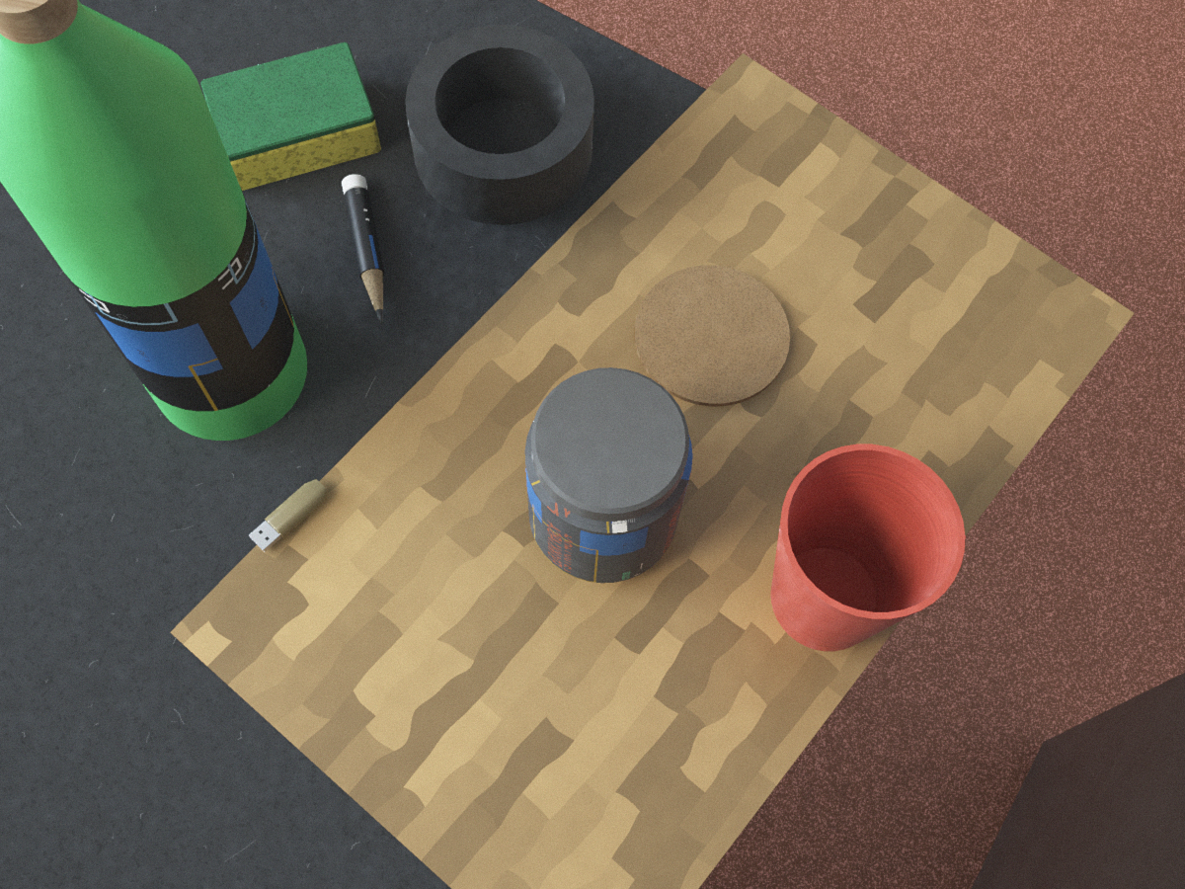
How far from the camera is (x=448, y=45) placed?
767mm

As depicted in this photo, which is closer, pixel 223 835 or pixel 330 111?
pixel 223 835

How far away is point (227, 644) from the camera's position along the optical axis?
673mm

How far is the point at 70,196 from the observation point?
49.9 centimetres

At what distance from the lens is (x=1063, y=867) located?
3.725ft

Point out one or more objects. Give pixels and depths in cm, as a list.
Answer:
- marker (364, 238): 75.4 cm
- sponge (292, 115): 75.9 cm

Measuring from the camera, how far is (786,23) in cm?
183.4

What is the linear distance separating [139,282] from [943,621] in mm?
1156

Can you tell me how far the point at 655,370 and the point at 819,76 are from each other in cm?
119.7

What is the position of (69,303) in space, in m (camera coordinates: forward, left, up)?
(0.749, 0.304, 0.082)

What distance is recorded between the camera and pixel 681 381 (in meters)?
0.733

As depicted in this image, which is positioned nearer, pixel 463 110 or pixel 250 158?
pixel 250 158

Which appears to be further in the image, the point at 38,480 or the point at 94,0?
the point at 94,0

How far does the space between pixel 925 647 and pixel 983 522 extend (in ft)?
0.577

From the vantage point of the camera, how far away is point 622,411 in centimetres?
61.0

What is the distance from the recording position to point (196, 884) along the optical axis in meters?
0.628

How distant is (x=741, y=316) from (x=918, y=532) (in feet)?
0.607

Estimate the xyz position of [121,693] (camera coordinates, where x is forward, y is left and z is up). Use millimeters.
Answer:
(663, 242, -128)
